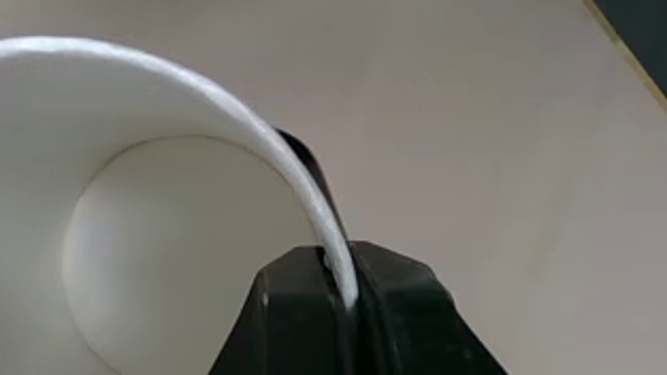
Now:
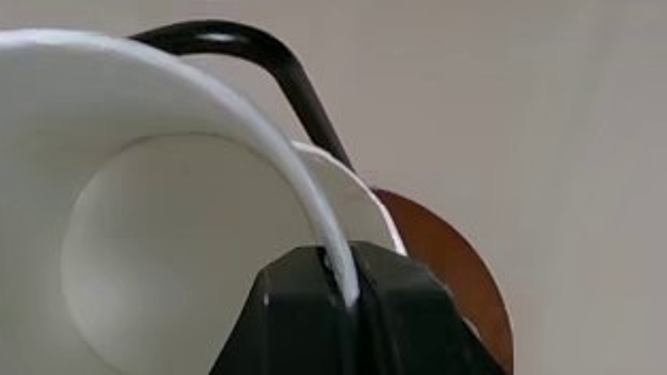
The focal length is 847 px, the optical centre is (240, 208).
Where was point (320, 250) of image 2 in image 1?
on the gripper
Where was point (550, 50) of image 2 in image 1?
[529, 185]
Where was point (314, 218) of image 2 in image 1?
moved
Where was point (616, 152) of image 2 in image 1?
[580, 280]
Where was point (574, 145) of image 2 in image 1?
[543, 270]
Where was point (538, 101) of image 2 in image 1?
[515, 228]
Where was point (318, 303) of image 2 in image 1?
on the gripper
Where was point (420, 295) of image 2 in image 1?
on the gripper
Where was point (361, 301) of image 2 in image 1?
on the gripper
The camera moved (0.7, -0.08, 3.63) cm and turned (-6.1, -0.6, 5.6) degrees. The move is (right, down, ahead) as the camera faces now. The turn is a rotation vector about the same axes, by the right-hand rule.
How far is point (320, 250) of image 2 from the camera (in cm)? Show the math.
In image 1: it moves with the camera, so can't triangulate
Estimated depth ≈ 9.0 cm
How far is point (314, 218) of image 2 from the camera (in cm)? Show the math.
In image 1: it moved, so can't triangulate
Estimated depth ≈ 8.4 cm
